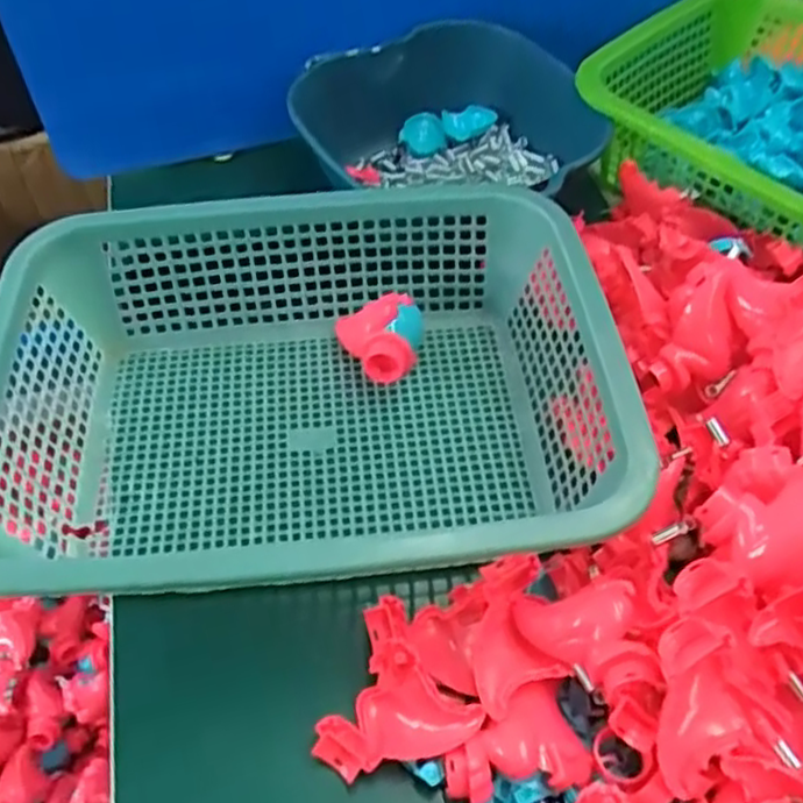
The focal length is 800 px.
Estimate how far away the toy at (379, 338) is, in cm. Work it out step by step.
Opposite edges: (344, 350), (420, 310)
Physical size ≈ 5.7 cm
Size in the image = √((420 - 344)² + (350 - 310)²) = 86 px
Depth = focal length × physical size / size in the image = 800 × 5.7 / 86 = 53.0 cm
